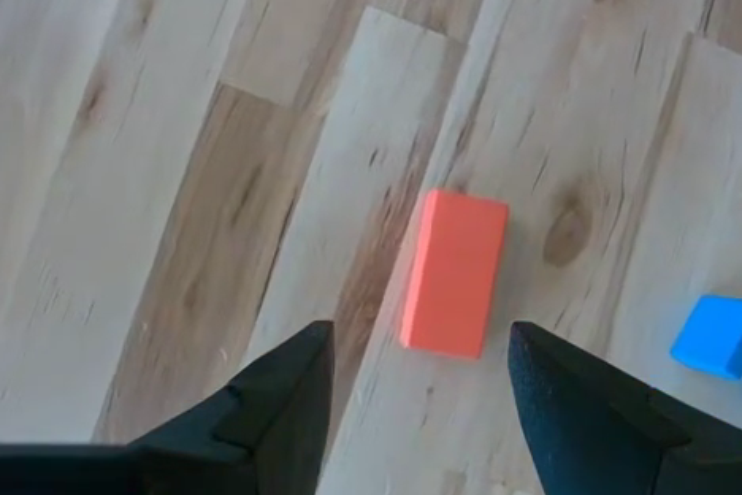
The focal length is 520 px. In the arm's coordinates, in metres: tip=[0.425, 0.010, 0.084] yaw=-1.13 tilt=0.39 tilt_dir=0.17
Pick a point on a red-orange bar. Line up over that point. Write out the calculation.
Red-orange bar: pixel (452, 270)
Going straight down, the gripper lands at: (385, 315)
Error right in the image: about 0.024 m
Error up in the image: about 0.018 m
Image right, in the arm's axes = (cos(yaw), sin(yaw)) = (cos(-1.13), sin(-1.13)) = (0.427, -0.904)
Image up, in the arm's axes = (-sin(yaw), cos(yaw)) = (0.904, 0.427)
Move = error right * image right + error up * image up = 0.024 * (0.427, -0.904) + 0.018 * (0.904, 0.427) = (0.027, -0.014) m
Target = tip + move = (0.425, 0.010) + (0.027, -0.014) = (0.452, -0.004) m
Distance to move = sqrt(0.027^2 + (-0.014)^2) = 0.030 m
Lined up already (within 0.02 m)? 0.030 >= 0.02, so no
